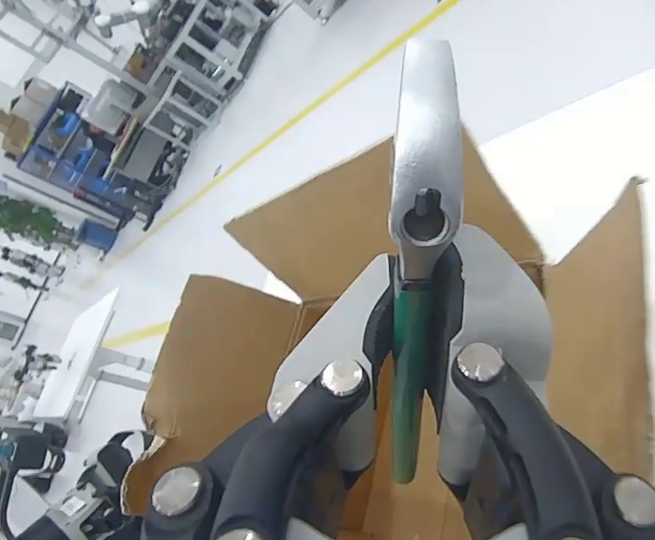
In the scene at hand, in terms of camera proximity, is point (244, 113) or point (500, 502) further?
point (244, 113)

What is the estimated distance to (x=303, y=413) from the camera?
0.082 m

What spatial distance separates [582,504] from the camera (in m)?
0.059

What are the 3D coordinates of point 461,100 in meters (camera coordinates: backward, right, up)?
(-1.770, 0.520, 0.686)

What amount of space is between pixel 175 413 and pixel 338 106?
2567mm

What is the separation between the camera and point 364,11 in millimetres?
3099

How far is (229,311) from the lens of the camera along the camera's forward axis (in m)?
0.490

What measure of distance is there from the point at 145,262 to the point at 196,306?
4854 millimetres

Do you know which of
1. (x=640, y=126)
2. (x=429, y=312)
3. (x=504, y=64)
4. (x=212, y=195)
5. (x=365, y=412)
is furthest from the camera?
(x=212, y=195)

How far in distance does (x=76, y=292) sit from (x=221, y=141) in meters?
3.103

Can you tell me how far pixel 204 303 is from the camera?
48.6cm

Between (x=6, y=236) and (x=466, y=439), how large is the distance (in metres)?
7.411

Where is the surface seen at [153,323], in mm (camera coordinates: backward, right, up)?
(-3935, -1403, -439)

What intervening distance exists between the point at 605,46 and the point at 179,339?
1.488 m

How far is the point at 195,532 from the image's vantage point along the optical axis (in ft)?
0.230

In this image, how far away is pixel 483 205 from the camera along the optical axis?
0.267 metres

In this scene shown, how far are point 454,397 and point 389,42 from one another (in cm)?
282.7

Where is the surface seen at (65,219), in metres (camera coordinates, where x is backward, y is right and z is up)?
(-6.200, -3.253, 0.621)

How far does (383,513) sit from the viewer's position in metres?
0.501

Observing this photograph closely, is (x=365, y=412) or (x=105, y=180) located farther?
(x=105, y=180)

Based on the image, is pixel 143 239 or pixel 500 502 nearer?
pixel 500 502

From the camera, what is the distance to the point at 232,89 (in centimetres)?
523.2

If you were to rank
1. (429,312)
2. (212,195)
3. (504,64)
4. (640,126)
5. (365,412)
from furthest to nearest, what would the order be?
1. (212,195)
2. (504,64)
3. (640,126)
4. (429,312)
5. (365,412)
